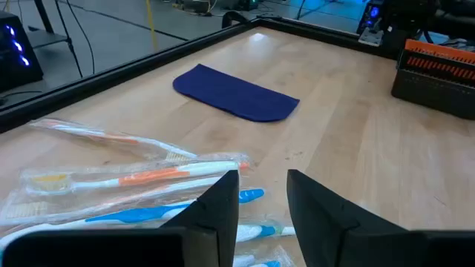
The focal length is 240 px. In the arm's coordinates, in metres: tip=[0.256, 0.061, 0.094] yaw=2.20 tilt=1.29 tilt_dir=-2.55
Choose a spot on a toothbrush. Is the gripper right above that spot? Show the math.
Toothbrush: pixel (50, 185)
Where the gripper would land: below the image
Error right in the image ≈ -0.170 m
Error up in the image ≈ 0.071 m
Image right, in the arm's axes = (cos(yaw), sin(yaw)) = (cos(2.20), sin(2.20)) = (-0.589, 0.808)
Image up, in the arm's axes = (-sin(yaw), cos(yaw)) = (-0.808, -0.589)
Move = error right * image right + error up * image up = -0.170 * (-0.589, 0.808) + 0.071 * (-0.808, -0.589) = (0.043, -0.179) m
New position = tip + move = (0.256, 0.061) + (0.043, -0.179) = (0.299, -0.118) m
Length of the move = sqrt(0.043^2 + (-0.179)^2) = 0.184 m
Lined up (within 0.02 m)? 0.184 >= 0.02, so no
